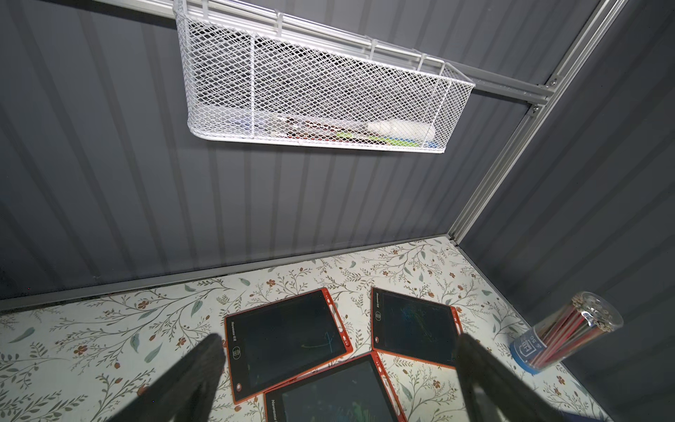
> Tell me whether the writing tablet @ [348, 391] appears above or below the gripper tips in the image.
below
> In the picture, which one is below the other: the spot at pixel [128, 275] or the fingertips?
the fingertips
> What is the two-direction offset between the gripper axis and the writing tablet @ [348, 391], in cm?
1.9 centimeters right, 36.9 centimeters down
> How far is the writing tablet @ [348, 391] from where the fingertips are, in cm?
40.8 centimeters
